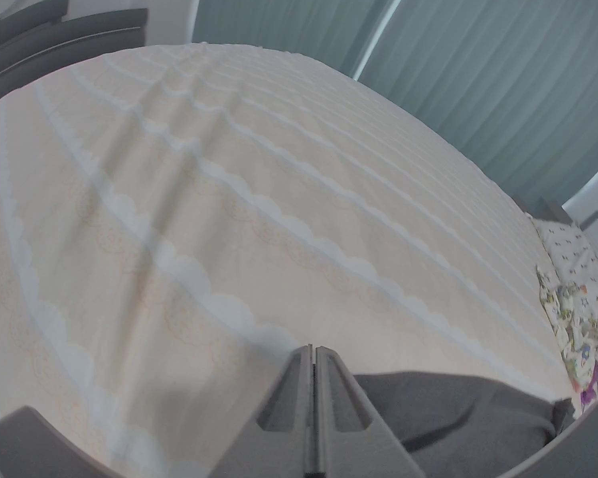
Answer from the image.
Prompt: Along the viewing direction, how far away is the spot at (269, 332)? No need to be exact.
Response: 4 inches

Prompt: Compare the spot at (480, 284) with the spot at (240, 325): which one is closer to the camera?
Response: the spot at (240, 325)

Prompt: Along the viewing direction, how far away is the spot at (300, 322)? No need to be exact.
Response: 4 inches

